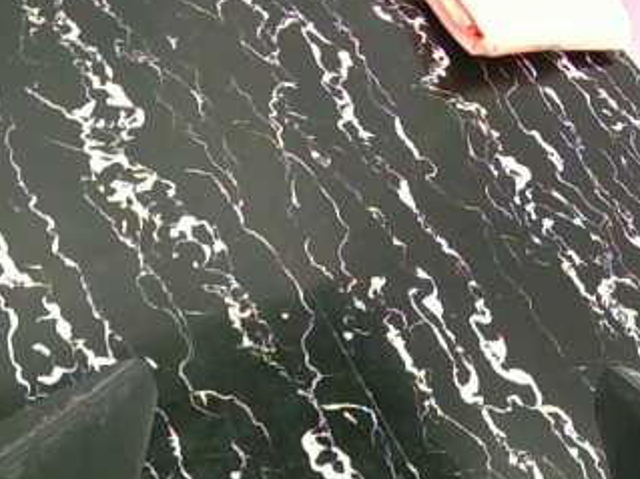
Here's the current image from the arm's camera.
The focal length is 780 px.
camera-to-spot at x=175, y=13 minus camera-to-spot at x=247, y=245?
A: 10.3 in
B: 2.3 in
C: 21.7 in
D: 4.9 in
D

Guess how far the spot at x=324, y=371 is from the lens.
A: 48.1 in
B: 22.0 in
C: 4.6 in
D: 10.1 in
B

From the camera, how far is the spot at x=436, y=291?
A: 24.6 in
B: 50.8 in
A

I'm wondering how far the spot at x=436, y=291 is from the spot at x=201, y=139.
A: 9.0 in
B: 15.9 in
A

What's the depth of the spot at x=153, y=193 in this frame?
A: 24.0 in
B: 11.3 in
A

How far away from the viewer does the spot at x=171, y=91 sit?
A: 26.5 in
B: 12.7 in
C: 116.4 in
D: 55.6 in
A

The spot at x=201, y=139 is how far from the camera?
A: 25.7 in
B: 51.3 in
A

